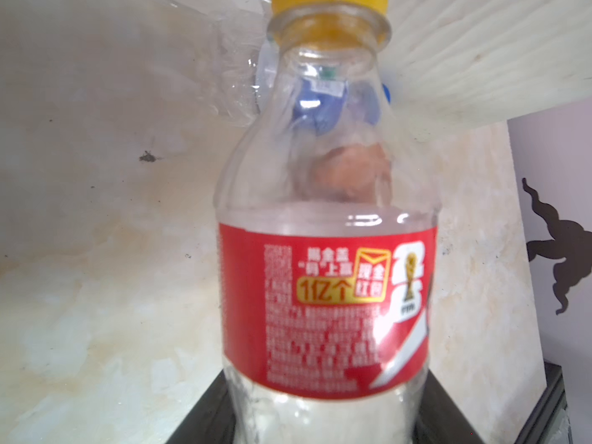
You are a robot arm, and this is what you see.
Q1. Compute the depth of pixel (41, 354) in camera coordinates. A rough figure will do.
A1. It's about 15 centimeters away.

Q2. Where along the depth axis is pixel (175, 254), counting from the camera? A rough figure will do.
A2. Maybe 18 centimeters.

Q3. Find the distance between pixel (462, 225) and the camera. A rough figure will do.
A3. It's 36 centimeters away.

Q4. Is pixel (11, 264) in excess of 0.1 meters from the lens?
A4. Yes.

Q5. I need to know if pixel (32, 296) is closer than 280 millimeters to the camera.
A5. Yes.

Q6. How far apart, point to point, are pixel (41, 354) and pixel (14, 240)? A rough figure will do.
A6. Roughly 5 centimeters in a straight line.

